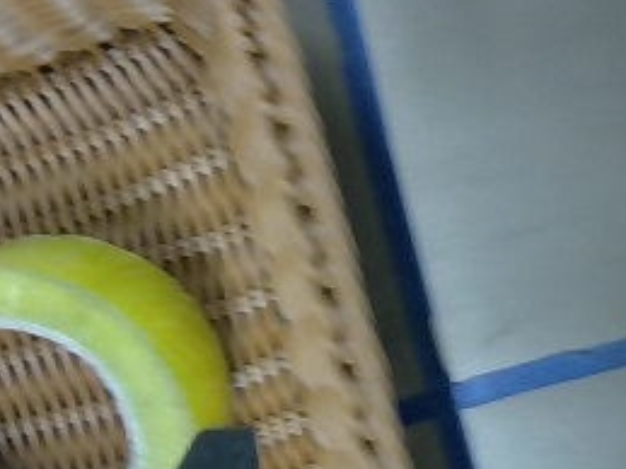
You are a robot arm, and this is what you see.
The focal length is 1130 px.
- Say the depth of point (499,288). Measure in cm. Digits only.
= 37.6
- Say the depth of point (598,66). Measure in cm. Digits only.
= 35.8
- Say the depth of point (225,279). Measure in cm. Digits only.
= 37.7
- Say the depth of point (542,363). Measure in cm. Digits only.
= 37.8
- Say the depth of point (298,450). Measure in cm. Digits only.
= 38.1
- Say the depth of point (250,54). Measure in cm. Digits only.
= 31.1
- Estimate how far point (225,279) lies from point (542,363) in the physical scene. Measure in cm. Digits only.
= 10.8
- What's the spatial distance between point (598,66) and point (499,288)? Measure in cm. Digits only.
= 8.1
